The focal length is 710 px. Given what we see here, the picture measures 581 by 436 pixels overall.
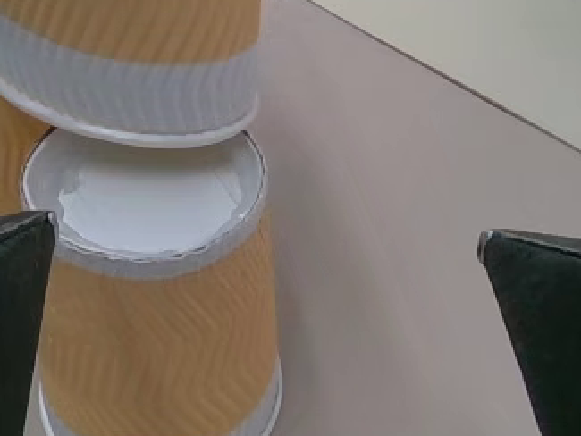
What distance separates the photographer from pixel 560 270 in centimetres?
8.6

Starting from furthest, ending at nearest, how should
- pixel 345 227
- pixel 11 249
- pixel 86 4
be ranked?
1. pixel 345 227
2. pixel 86 4
3. pixel 11 249

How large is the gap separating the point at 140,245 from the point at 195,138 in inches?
1.05

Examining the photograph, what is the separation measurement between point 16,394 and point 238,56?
0.305 ft

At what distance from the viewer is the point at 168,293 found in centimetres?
14.2

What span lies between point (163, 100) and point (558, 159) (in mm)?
205

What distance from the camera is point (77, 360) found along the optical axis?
6.06 inches

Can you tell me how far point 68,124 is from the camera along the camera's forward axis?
0.14m

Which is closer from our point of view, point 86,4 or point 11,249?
point 11,249

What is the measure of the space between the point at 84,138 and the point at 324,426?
4.15 inches

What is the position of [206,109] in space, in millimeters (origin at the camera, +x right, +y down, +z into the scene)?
(-18, -23, 149)

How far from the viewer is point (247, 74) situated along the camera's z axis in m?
0.16

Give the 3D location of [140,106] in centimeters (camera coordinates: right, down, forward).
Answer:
(-3.1, -2.3, 14.3)

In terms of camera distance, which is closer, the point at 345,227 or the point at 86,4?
the point at 86,4

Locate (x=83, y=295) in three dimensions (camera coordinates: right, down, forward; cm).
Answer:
(-4.2, 1.6, 14.2)

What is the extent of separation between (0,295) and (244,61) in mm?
93

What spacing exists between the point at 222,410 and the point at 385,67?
21.3 centimetres

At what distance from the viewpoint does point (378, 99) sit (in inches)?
12.59

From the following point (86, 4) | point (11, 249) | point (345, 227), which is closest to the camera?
point (11, 249)

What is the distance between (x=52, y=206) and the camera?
0.469 feet

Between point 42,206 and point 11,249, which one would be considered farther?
point 42,206

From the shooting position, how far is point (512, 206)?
10.88 inches

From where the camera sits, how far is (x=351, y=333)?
22.5cm
